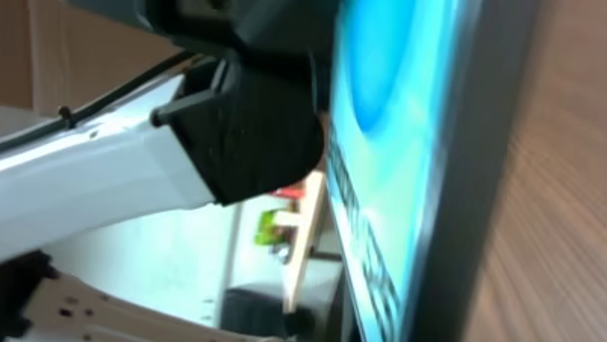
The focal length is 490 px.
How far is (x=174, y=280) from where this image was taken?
2.622 meters

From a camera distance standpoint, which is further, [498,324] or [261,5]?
[498,324]

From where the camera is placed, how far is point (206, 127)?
23.3 cm

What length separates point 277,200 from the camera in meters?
2.380

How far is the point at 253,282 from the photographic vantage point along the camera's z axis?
261.3cm

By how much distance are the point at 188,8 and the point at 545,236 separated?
30.1cm

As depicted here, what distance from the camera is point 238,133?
23.3 centimetres

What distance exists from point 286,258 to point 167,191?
7.221ft

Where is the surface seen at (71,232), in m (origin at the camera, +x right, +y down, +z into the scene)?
(-0.124, 0.033, 0.280)

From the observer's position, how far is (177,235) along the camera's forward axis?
99.21 inches

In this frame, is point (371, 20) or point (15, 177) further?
point (15, 177)

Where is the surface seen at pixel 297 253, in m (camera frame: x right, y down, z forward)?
(-0.021, 0.371, 2.216)

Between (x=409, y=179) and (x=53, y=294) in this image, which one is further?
(x=53, y=294)

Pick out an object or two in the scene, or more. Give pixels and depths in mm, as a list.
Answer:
- lit screen (398, 109): 55 mm

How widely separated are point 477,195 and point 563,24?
1.252ft

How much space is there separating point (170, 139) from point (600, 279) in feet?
0.837

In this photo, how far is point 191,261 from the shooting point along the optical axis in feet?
8.464

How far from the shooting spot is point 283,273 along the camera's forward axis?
2.569 m
